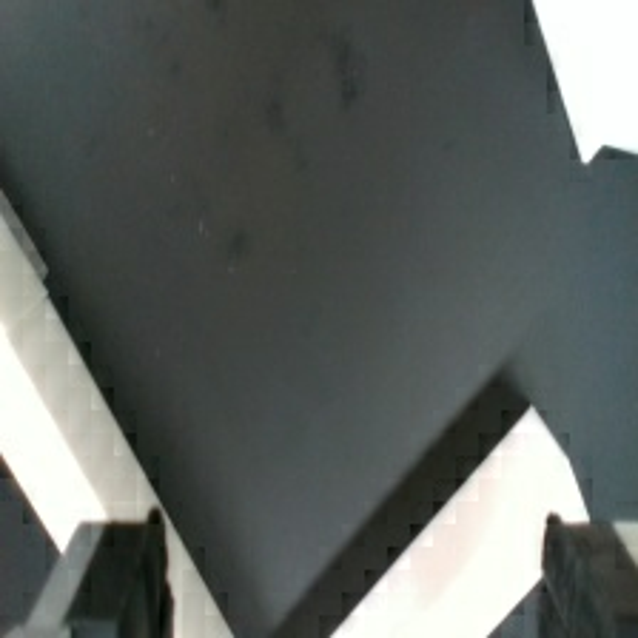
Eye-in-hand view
Operator: From the camera, how far is the housing at pixel (471, 528)?
A) 354mm
B) 195mm
Robot: B
Operator: distance from camera to the spot at (160, 175)?
A) 23mm
B) 46mm
C) 184mm
D) 92mm
Robot: C
Operator: What's the z-distance of the spot at (49, 254) from the camera?
A) 44mm
B) 187mm
C) 22mm
D) 91mm
Robot: B
